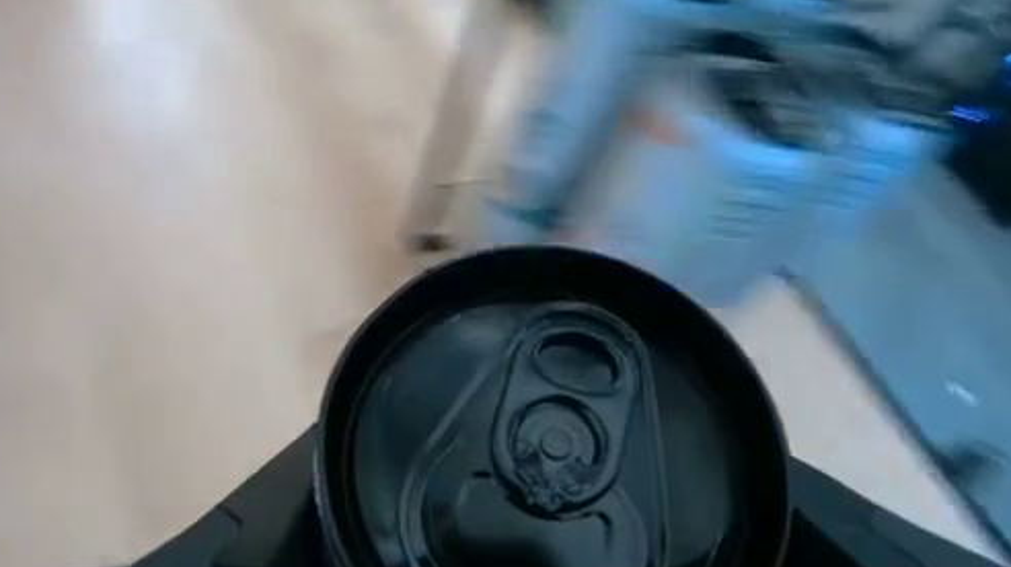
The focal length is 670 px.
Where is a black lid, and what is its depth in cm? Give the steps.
Position in the image: (539, 463)
Opposite edges: (335, 477), (781, 477)
Apparent size = 781 - 335 = 446 px
Real size ~ 5.5 cm
Distance = focal length * real size / apparent size = 670 * 5.5 / 446 = 8.3 cm
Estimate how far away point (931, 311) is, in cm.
181.5
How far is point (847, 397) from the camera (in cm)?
39.1
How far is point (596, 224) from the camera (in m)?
0.312
